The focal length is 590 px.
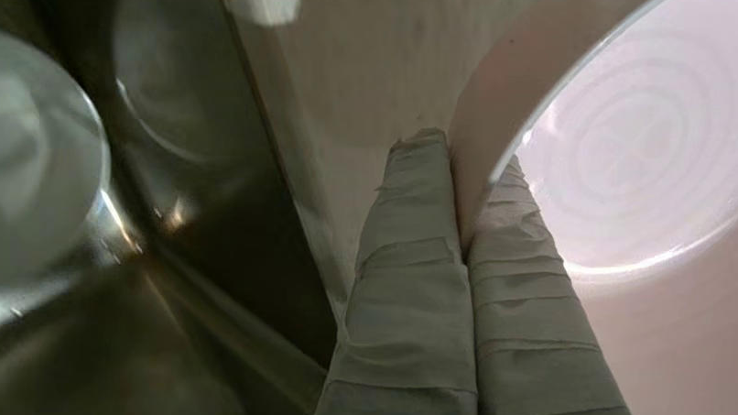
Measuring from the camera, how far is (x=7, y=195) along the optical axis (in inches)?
12.60

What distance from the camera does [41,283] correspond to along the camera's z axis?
34.0cm

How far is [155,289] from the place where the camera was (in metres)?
0.364

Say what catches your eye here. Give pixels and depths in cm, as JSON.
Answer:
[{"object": "sink", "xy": [35, 368], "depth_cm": 33.0}]

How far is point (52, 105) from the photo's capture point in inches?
12.63

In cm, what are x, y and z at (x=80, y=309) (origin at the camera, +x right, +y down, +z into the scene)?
(-16.7, 5.9, 35.0)

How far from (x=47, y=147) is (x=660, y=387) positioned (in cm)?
31.5

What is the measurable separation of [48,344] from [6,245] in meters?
0.060

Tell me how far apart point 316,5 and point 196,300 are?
0.764 ft

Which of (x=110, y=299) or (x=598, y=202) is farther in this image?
(x=110, y=299)

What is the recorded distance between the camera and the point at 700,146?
0.181 meters

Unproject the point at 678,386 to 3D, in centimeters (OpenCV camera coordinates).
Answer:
(9.9, 5.7, 18.6)

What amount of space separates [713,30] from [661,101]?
23 mm

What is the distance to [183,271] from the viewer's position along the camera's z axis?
35.8 centimetres

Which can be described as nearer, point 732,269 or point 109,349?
point 732,269

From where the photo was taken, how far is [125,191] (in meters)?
0.354

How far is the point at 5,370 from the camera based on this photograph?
32.9cm
